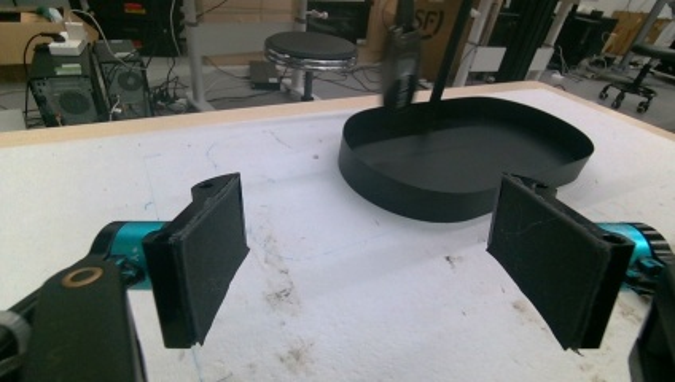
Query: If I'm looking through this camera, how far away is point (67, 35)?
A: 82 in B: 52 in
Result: B
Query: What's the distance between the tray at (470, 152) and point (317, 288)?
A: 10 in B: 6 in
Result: A
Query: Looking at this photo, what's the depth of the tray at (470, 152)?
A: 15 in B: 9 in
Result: A
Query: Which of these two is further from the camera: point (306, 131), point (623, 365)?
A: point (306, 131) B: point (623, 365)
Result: A
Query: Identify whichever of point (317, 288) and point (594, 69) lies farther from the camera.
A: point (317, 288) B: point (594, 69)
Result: B
